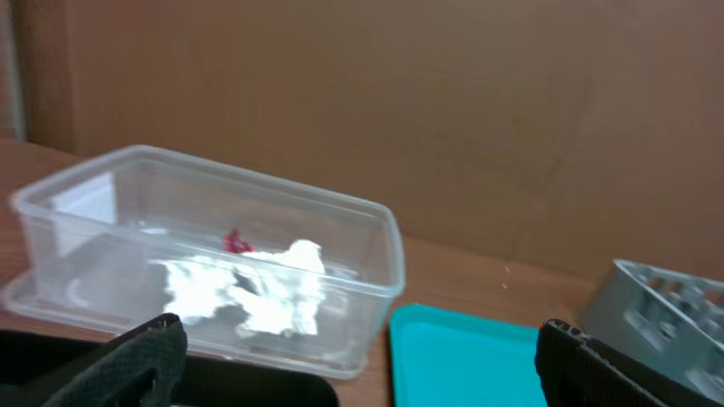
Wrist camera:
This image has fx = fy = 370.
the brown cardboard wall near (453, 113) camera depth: 0.586 m.
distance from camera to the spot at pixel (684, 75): 0.565 m.
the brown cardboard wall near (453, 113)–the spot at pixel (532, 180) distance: 0.186 m.
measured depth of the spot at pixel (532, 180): 0.631 m.
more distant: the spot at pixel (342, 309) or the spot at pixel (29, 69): The spot at pixel (29, 69).
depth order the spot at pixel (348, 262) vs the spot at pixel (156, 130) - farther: The spot at pixel (156, 130).
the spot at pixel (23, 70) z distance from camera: 0.568 m.
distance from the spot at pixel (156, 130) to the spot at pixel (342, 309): 0.491 m.
